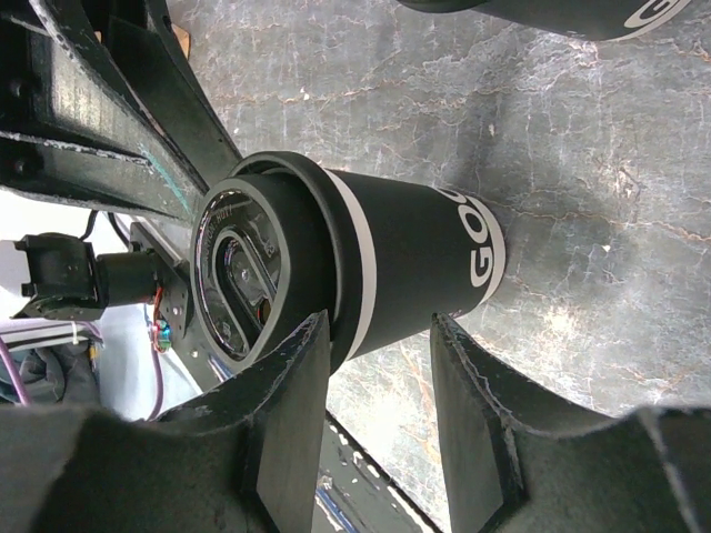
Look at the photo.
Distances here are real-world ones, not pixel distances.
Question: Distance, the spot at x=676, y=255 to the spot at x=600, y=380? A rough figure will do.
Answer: 6 centimeters

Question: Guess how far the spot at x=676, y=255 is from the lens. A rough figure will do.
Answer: 17 centimeters

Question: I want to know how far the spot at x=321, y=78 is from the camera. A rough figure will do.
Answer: 33 centimeters

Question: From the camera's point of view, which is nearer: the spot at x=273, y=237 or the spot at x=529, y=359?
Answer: the spot at x=273, y=237

